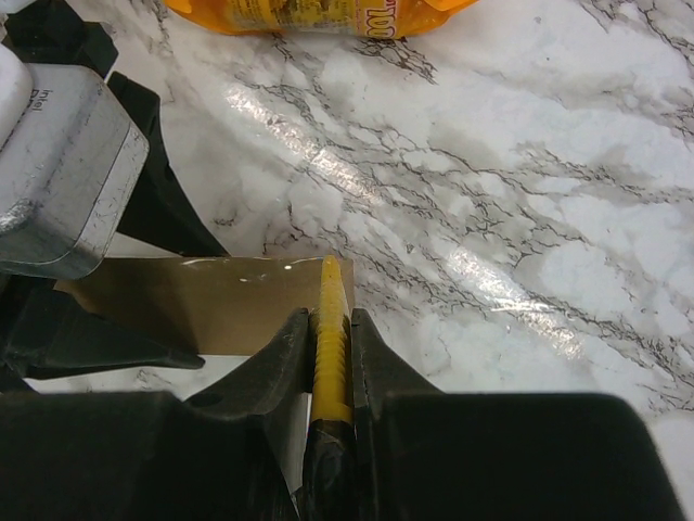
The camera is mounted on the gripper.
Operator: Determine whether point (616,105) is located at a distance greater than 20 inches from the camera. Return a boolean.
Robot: false
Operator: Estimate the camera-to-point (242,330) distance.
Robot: 9 inches
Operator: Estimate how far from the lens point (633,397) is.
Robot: 11 inches
